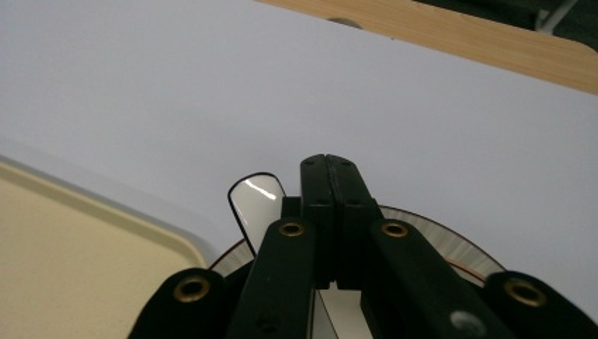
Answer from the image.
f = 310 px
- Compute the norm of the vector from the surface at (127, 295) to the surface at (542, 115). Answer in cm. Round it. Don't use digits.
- Thirty-one centimetres.
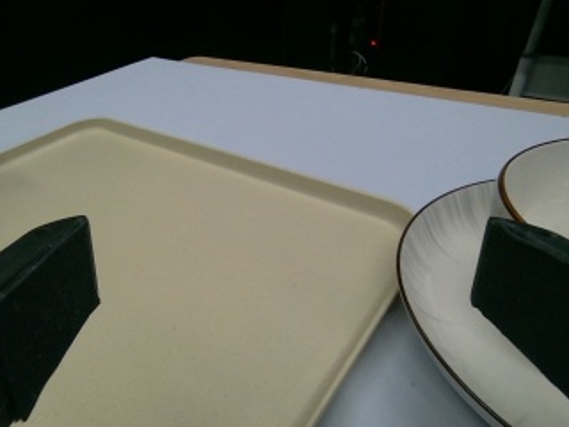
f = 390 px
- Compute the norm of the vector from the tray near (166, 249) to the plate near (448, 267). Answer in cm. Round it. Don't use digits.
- Seventeen centimetres.
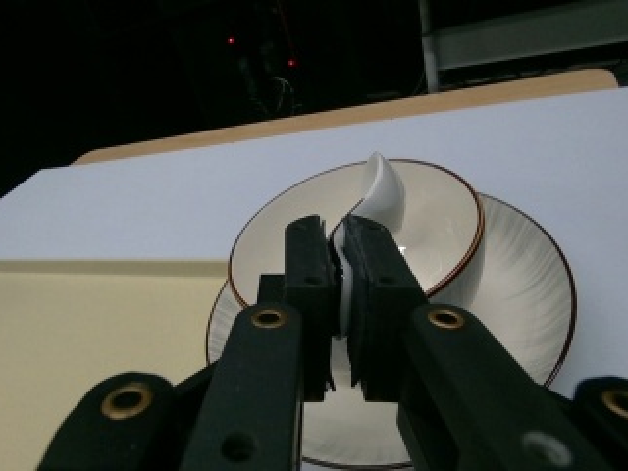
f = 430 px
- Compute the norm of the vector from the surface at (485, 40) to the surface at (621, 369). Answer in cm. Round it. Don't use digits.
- One hundred fifty-seven centimetres.
